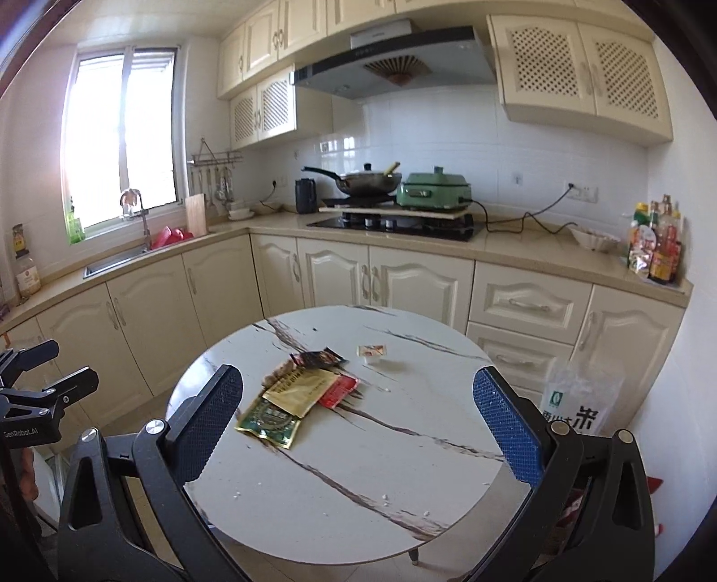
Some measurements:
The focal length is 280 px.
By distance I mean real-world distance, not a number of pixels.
* **spatial distance pixel [182, 203] to pixel [432, 460]:** 213.8 centimetres
* **spatial distance pixel [172, 182] to pixel [164, 349]:** 124.8 centimetres
* **spatial distance pixel [260, 386] to pixel [484, 119]:** 146.8 centimetres
